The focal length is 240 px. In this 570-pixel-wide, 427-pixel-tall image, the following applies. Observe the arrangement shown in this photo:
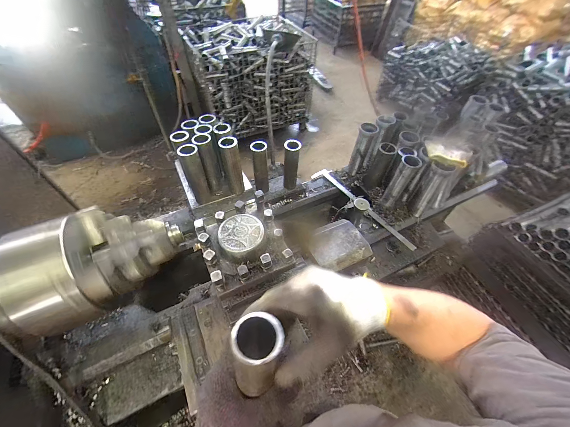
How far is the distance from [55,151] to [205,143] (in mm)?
2255

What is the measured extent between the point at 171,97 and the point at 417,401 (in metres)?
2.569

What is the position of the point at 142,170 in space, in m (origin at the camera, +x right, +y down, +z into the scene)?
(-1.192, -0.360, 2.034)

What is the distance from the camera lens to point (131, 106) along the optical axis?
2.152m

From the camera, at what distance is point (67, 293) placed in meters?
0.396

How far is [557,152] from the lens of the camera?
156.0 cm

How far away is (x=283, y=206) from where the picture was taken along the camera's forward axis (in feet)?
2.582

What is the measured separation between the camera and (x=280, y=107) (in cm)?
213.0

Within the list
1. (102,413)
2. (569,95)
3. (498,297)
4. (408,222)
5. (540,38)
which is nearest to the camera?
(102,413)

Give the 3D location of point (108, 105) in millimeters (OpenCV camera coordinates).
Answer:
(-1505, -924, 2071)

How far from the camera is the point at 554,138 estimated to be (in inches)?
58.12

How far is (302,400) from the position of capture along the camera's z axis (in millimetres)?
1164

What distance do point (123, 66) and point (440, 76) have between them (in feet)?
8.457

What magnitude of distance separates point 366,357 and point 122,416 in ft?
3.593

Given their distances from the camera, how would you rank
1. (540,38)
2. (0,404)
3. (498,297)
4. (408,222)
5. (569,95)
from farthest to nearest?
1. (540,38)
2. (569,95)
3. (498,297)
4. (408,222)
5. (0,404)

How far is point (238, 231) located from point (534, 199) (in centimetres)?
224.7

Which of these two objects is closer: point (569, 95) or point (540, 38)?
point (569, 95)

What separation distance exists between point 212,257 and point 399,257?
24.31 inches

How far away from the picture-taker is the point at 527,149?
1649mm

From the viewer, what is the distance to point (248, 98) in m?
1.984

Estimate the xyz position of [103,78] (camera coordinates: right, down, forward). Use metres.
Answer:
(-1.469, -1.095, 1.963)

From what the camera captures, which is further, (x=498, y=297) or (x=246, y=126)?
(x=246, y=126)

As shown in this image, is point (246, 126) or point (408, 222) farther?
point (246, 126)
